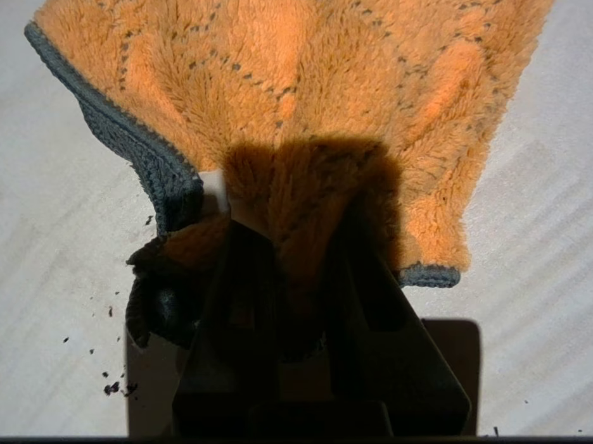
Q: Checking: how far is the spot at pixel x=59, y=276 from my camera right now in cm? Digits only.
A: 12.9
Q: Given 6 centimeters, is the spot at pixel x=519, y=102 nearer the camera than that?
A: no
Q: Does the spot at pixel x=551, y=257 sit beyond the 20 centimeters mark from the camera?
A: no
